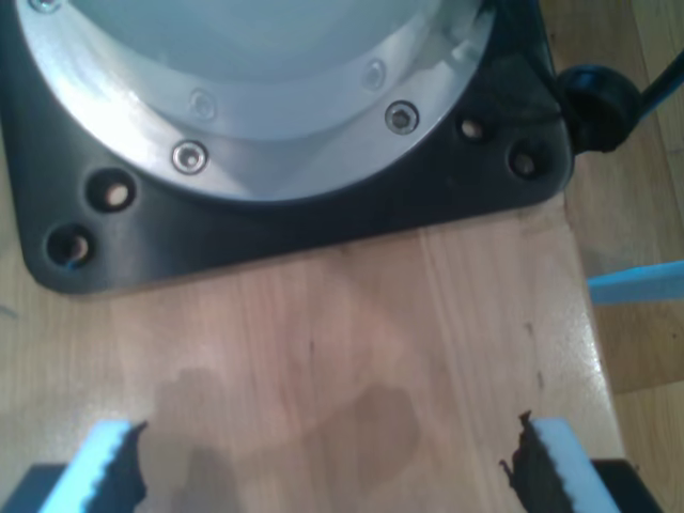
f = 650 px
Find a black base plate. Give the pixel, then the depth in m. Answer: <279, 229>, 0.159 meters
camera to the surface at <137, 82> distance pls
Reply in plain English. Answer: It's about 0.119 meters away.
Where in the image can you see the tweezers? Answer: The camera can't see the tweezers from here.
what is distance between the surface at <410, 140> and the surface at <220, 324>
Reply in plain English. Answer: I get 0.068 meters.
